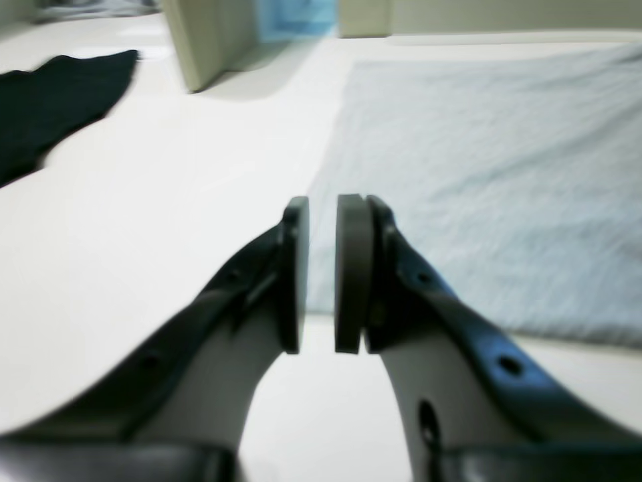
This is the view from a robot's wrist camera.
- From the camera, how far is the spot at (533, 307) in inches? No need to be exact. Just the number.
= 9
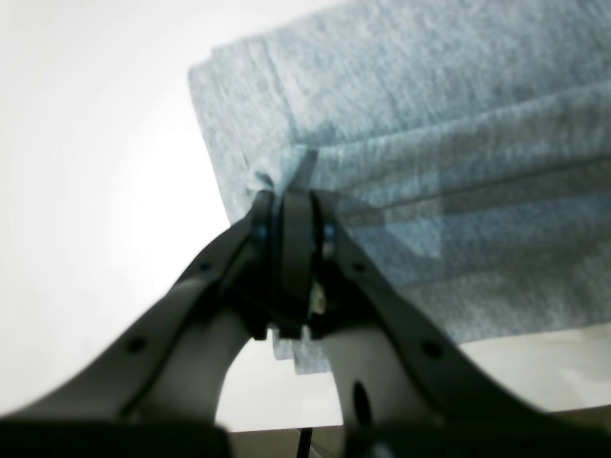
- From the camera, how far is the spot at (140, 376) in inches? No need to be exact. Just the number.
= 2
